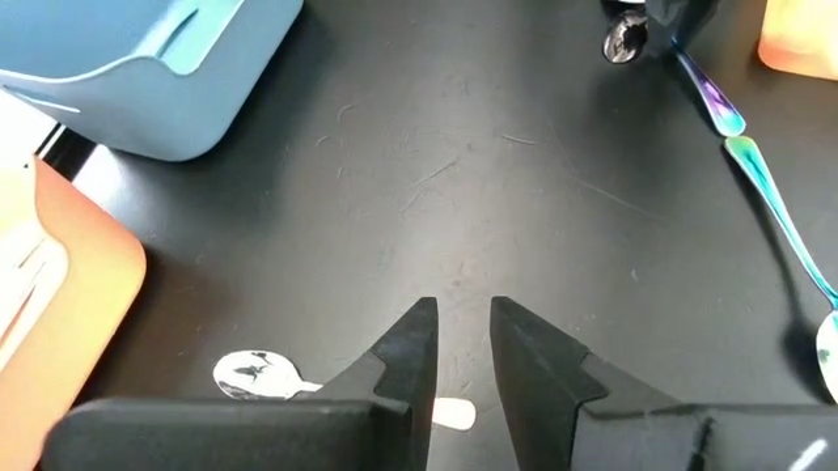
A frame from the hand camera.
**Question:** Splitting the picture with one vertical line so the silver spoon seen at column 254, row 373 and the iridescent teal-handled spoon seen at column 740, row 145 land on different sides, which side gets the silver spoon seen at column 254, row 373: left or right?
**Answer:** Left

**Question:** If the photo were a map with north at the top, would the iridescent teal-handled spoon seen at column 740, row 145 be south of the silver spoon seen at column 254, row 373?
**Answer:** No

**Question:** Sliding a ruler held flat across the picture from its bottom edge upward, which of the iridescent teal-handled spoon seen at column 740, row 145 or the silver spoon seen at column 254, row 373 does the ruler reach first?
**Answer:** The silver spoon

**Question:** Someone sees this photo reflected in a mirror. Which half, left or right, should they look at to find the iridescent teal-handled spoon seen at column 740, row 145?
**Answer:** Left

